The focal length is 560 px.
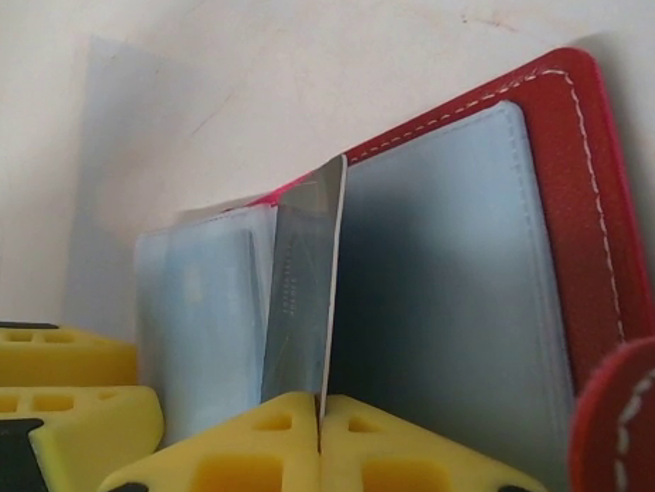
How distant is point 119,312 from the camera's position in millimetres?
216

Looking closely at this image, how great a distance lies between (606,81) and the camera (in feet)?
0.29

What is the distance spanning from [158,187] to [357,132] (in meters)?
0.10

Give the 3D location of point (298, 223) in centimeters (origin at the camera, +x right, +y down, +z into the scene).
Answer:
(-0.6, -0.5, 11.1)

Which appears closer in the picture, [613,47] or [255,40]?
[613,47]

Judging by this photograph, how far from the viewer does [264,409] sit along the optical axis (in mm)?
86

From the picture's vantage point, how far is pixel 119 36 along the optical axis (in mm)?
248

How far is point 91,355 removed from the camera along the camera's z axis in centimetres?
17.9

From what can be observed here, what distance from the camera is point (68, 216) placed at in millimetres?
275

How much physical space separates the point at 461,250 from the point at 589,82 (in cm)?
3.4

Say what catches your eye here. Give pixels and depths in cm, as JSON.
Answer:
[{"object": "edge-on credit card", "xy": [304, 298], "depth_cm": 10.4}, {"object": "card holder", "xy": [601, 213], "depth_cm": 8.3}]

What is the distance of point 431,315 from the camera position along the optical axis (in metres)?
0.10

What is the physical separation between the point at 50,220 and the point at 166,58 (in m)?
0.14

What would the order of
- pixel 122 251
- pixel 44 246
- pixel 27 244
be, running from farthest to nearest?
pixel 27 244 → pixel 44 246 → pixel 122 251

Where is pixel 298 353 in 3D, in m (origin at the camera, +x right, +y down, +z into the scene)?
(-0.005, 0.020, 0.104)

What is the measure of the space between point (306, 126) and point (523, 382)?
8.2 cm

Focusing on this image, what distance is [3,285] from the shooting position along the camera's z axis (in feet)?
1.18

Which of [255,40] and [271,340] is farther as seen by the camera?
[255,40]
